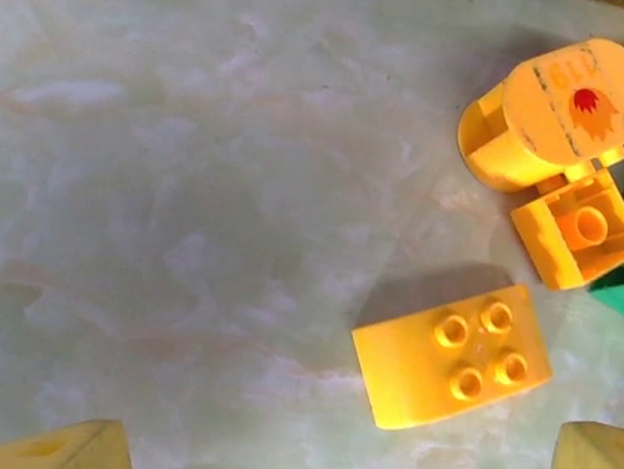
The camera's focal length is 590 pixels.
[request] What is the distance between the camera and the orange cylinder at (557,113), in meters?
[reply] 0.188 m
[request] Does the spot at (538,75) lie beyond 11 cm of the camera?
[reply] yes
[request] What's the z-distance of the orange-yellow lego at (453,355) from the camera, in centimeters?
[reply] 17.4 cm
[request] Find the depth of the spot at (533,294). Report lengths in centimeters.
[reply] 20.7 cm
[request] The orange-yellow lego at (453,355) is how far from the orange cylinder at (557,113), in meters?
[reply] 0.086 m
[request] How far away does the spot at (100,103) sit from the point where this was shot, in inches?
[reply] 7.2 in
